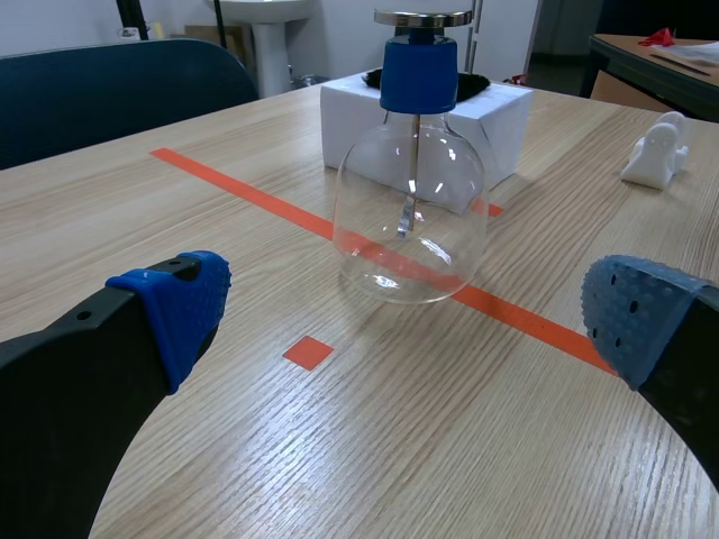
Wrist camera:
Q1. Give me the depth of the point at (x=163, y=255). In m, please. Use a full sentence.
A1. The camera is separated from the point at (x=163, y=255) by 0.306 metres.

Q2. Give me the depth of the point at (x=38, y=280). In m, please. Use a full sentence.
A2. The camera is separated from the point at (x=38, y=280) by 0.281 metres.

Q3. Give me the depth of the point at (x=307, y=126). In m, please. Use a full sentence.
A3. The camera is separated from the point at (x=307, y=126) by 0.532 metres.

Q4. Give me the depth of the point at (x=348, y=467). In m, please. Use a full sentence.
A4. The camera is separated from the point at (x=348, y=467) by 0.185 metres.

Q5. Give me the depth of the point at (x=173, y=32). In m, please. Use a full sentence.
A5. The camera is separated from the point at (x=173, y=32) by 1.859 metres.

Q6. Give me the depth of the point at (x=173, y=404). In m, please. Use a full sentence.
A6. The camera is separated from the point at (x=173, y=404) by 0.208 metres.

